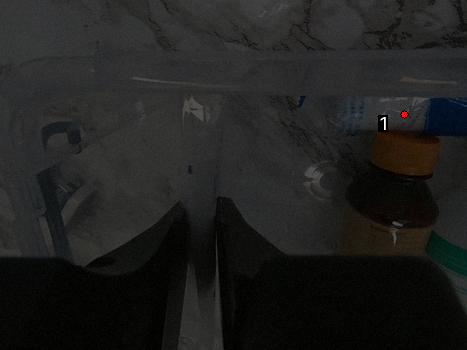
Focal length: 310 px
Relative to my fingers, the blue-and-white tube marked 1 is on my right.
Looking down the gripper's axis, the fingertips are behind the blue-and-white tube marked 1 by 1.0 inches.
